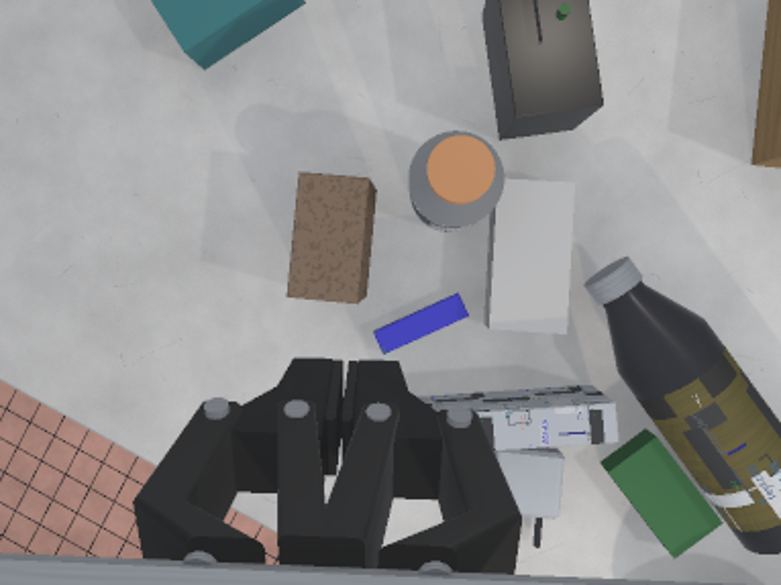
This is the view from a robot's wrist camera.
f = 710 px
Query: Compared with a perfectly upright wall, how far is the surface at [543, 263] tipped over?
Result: 90 deg
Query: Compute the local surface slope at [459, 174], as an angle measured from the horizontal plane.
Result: 0 deg
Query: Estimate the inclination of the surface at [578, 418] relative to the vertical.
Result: 90 deg
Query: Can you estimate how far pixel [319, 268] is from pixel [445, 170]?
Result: 95 millimeters
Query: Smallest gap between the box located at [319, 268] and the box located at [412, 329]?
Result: 21 millimeters
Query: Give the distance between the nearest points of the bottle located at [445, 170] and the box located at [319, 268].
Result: 21 millimeters
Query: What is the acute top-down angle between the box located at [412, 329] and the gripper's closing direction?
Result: 26 deg
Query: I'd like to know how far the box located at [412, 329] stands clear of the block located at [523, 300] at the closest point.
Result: 10 millimeters
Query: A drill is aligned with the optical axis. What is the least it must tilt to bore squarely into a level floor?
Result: 4 deg
